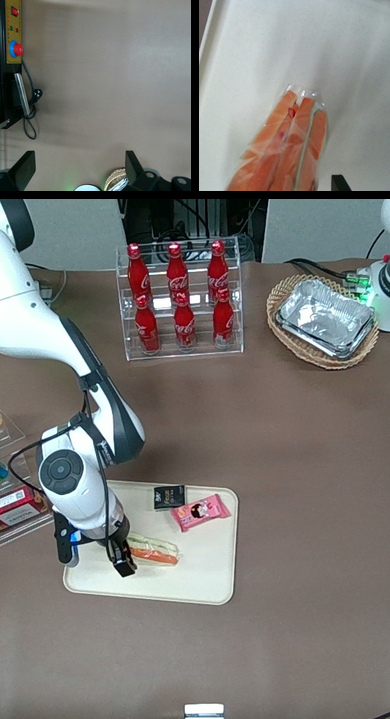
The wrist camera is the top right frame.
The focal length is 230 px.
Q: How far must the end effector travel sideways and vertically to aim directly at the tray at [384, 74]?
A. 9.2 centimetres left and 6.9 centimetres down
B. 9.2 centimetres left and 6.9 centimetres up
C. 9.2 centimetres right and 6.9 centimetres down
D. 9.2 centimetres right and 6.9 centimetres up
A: D
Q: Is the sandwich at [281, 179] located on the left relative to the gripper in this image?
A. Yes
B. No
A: B
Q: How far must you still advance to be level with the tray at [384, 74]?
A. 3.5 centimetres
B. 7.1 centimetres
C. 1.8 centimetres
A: A
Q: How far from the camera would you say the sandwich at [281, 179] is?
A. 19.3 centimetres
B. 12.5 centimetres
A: B
